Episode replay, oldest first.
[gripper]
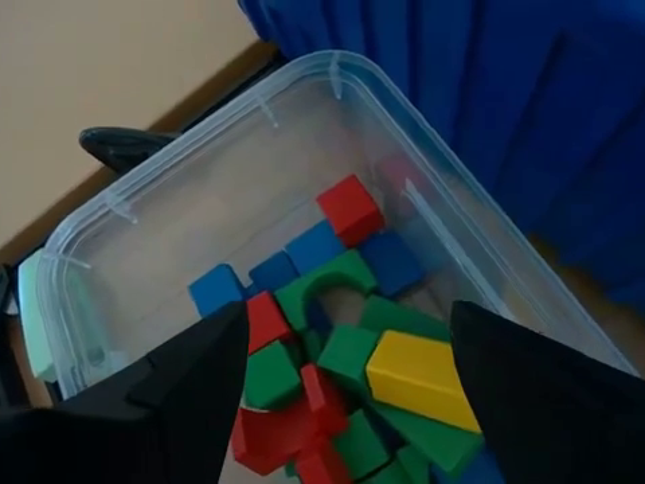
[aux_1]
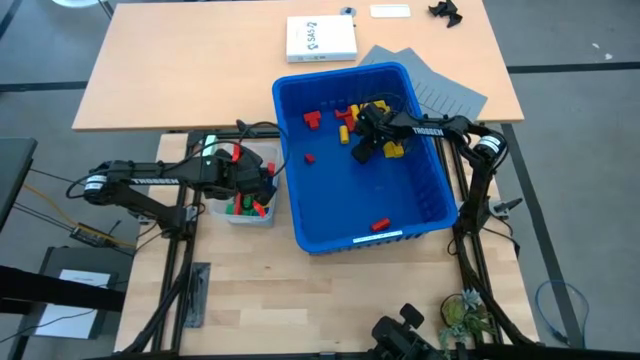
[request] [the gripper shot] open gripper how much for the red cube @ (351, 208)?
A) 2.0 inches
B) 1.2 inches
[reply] B)
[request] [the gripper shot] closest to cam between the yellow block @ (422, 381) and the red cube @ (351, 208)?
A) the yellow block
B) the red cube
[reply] A)
